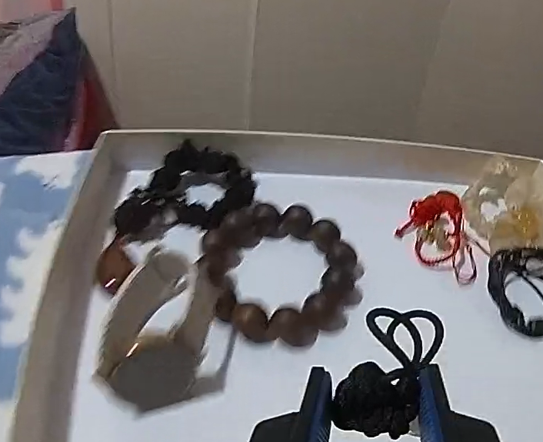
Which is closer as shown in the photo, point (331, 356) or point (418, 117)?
point (331, 356)

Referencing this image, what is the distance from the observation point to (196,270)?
0.728 feet

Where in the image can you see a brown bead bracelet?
(285, 273)

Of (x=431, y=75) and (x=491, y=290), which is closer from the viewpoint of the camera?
(x=491, y=290)

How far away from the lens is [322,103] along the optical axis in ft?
3.527

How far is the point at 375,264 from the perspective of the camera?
0.922 feet

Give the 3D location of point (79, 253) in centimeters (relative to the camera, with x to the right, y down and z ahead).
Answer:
(-11.2, 1.6, 26.0)

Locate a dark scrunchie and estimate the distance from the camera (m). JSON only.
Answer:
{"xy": [184, 192], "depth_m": 0.316}

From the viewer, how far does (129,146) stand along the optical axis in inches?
12.47

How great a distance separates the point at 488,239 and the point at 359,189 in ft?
0.313

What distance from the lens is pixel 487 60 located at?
3.206ft

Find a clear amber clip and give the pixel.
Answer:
(508,209)

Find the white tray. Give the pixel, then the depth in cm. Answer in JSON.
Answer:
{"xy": [39, 391], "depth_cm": 19.2}

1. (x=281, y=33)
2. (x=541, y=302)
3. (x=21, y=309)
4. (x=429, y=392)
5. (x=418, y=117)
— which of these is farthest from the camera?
(x=418, y=117)

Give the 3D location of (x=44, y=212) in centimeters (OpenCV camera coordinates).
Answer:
(-15.5, -0.9, 29.8)

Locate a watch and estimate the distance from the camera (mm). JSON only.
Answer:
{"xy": [154, 344], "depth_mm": 190}

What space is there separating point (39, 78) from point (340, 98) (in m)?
0.667

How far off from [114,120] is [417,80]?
0.715 meters

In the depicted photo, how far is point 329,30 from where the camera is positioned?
950 mm

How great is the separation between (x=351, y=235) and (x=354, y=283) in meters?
0.039

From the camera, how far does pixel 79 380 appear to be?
0.217m

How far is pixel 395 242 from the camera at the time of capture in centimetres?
29.5
